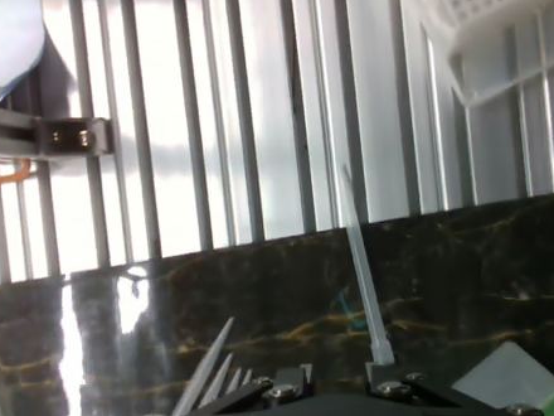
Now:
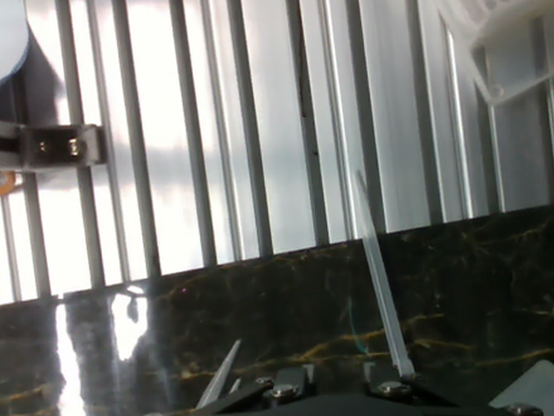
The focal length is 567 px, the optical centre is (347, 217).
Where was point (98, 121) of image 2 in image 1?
[107, 115]
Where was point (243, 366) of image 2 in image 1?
[235, 342]
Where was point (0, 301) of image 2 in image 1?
[13, 279]
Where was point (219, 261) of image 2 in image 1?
[215, 246]
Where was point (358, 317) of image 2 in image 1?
[341, 299]
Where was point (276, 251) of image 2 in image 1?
[267, 237]
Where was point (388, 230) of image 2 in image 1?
[370, 220]
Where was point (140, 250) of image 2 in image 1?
[143, 234]
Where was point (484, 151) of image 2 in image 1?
[459, 149]
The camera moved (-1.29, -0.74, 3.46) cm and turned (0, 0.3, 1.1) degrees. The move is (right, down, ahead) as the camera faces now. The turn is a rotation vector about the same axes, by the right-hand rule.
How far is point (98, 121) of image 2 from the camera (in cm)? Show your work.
Match in image 1: (107, 115)
Lens distortion: small
Without the rotation = (107, 115) rotated by (0, -0.3, -1.1) degrees = (102, 119)
Parallax in x = 102 - 98 = 4 px, too small to triangulate
Depth by eye ≈ 39.7 cm
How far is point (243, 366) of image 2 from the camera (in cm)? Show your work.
Match in image 1: (235, 342)
Lens distortion: small
Without the rotation = (235, 342) rotated by (0, -0.3, -1.1) degrees = (234, 344)
Parallax in y = 344 - 366 = -22 px
Pixels from centre = 344 - 217 = 127 px
Depth = (focal length * move down - pixels from centre * move ahead) / parallax = (567 * (-0.74) - 127 * 3.46) / (-22) = (-419.58 - 439.42) / (-22) = -859 / (-22) = 39.0 cm
